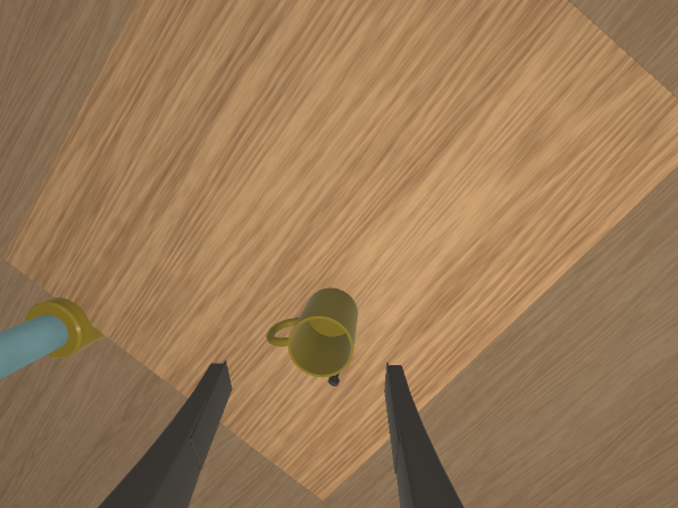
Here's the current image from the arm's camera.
Input: How far off is the mug at <321, 336> from whoever took this picture? Tell me briefly.
Output: Looks like 44.0 centimetres.
Input: How far is point <646, 351> from me, looking through this camera? Tell me briefly.
Output: Roughly 104.4 centimetres.
Input: Which one is closer to the lens, point <603, 146> or point <107, 457>, in this image? Answer in a sentence.
Output: I'd say point <603, 146>.
Input: Is point <277, 408> farther from the camera than point <315, 32>, or is it the other way around? Tell me briefly.
Output: point <277, 408>
Input: How far is the mug at <321, 336> located from point <507, 304>? Answer in a sentence.
Output: They're about 24.6 centimetres apart.
Input: From where this photo was taken, how far away is point <539, 212>? Tell me briefly.
Output: Depth: 38.8 centimetres.
Input: Tell me how far into the scene point <507, 304> sits, measured from the camera. Tell me briefly.
Output: Roughly 41.5 centimetres.
Input: Give the 3D distance separating point <107, 457> and point <603, 146>. Tell me briefly.
Output: Approximately 189.7 centimetres.
